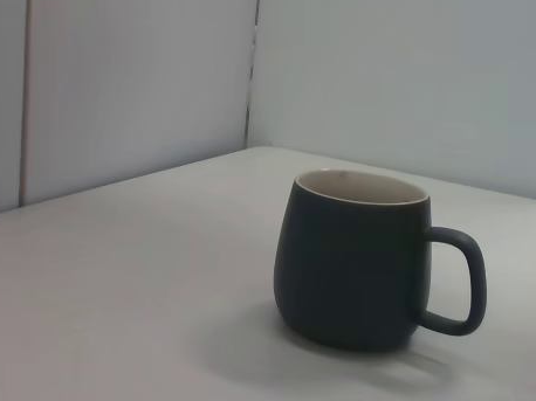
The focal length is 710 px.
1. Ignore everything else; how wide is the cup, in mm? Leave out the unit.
119
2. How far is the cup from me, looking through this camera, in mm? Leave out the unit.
393
